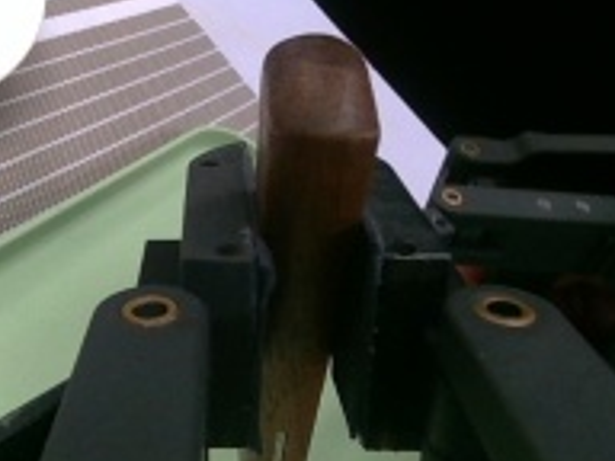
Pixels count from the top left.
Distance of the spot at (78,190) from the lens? Maybe 11.2in.
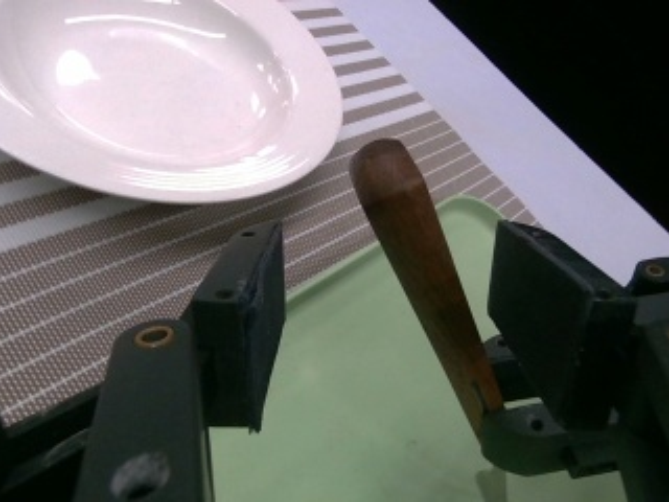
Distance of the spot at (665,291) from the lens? Maybe 5.3in.
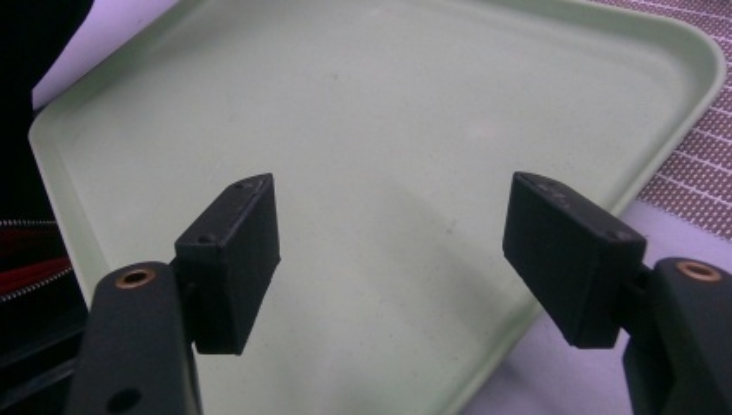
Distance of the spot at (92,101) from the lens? Maybe 12.3in.
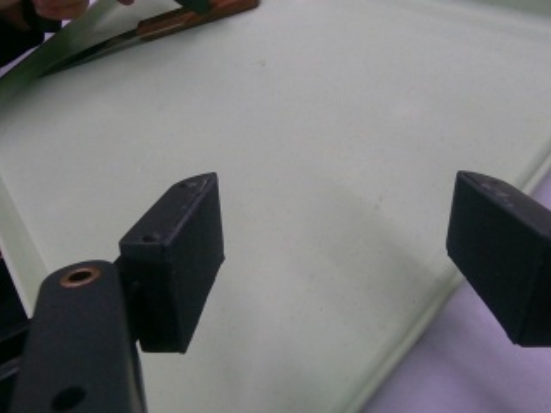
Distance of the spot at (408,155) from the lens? Maybe 6.2in.
